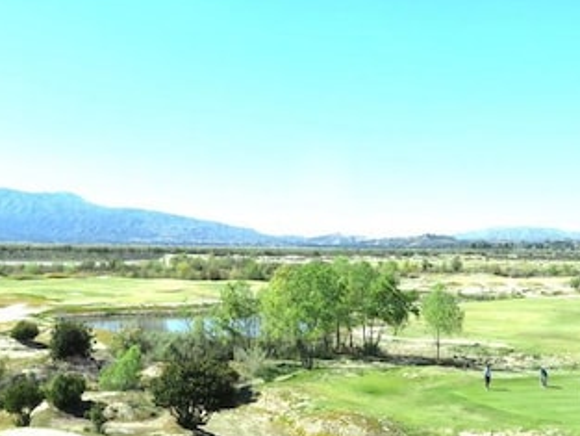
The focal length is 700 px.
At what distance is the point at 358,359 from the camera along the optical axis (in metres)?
54.7

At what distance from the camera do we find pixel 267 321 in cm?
5305

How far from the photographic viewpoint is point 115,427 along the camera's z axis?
29450 mm

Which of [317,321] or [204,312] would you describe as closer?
[317,321]

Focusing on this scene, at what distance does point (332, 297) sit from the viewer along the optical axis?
173ft

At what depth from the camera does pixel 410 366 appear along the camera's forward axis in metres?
50.5

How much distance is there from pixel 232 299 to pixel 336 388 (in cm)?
1491

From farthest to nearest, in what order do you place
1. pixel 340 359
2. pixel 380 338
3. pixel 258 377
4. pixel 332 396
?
1. pixel 380 338
2. pixel 340 359
3. pixel 258 377
4. pixel 332 396

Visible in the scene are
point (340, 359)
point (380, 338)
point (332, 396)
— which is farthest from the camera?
point (380, 338)

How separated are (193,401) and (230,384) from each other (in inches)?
67.2

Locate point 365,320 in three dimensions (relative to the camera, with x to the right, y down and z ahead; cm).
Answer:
(596, 843, 6049)

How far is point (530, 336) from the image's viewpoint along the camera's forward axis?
63383 millimetres

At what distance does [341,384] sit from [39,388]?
55.1 feet

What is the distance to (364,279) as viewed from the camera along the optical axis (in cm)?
5603

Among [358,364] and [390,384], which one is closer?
[390,384]

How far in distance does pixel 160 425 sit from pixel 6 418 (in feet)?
21.9

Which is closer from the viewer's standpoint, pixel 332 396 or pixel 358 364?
pixel 332 396

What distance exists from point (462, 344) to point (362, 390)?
23262 mm

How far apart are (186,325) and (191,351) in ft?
63.0

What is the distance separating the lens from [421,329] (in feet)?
240

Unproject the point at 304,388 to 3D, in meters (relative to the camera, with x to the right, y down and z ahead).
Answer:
(0.64, 9.35, 39.71)

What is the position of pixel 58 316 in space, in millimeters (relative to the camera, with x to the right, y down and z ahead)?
(-23788, 10267, 70033)

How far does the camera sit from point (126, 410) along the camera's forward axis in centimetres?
3214
